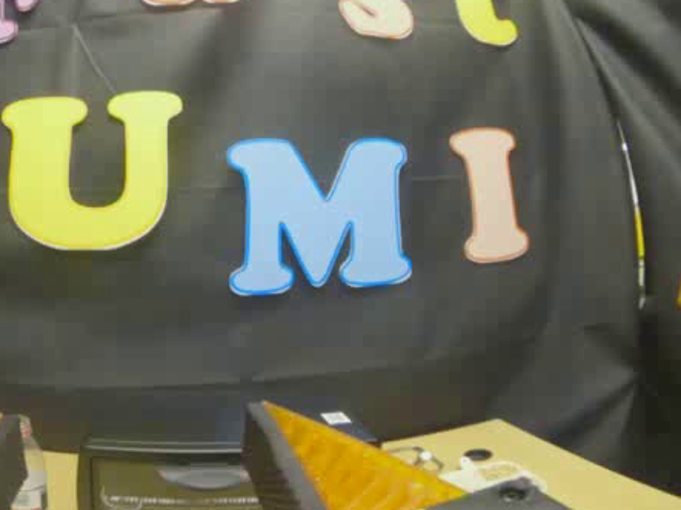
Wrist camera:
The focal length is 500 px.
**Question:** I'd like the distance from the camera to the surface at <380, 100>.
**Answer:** about 104.0 centimeters

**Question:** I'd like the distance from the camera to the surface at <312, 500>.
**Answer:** about 10.6 centimeters

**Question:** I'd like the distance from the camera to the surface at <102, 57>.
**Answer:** about 82.1 centimeters

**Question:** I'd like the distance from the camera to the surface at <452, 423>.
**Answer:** about 107.5 centimeters

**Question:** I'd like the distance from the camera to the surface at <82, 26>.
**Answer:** about 80.7 centimeters

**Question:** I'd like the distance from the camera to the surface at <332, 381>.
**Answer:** about 96.4 centimeters

